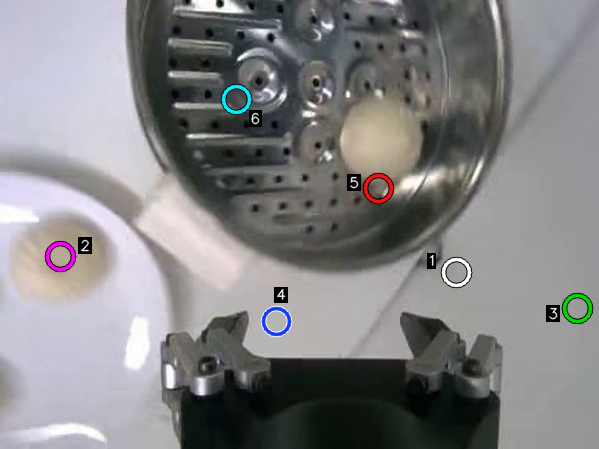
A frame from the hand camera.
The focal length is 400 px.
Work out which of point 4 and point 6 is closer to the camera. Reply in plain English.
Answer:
Closer: point 6
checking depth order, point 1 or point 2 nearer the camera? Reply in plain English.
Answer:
That's point 2.
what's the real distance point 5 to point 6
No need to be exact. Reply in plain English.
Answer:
Approximately 15 cm.
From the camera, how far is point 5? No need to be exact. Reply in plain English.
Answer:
37 cm.
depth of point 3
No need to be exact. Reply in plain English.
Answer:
Approximately 61 cm.
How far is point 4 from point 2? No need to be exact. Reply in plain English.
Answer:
Just about 25 cm.
